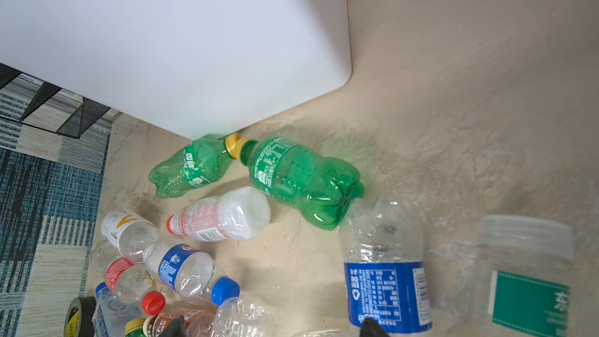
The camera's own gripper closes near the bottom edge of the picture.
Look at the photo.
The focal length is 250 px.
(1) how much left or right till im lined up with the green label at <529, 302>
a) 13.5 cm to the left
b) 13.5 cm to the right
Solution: b) 13.5 cm to the right
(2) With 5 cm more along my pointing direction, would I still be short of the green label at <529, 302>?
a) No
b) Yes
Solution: a) No
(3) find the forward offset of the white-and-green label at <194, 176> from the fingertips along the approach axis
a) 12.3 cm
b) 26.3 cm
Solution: b) 26.3 cm
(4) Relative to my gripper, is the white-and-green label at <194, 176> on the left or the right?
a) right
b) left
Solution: b) left
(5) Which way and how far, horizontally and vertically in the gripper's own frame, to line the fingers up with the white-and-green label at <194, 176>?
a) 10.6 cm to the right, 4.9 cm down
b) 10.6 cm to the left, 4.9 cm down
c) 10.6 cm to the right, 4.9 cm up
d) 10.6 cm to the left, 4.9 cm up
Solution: b) 10.6 cm to the left, 4.9 cm down
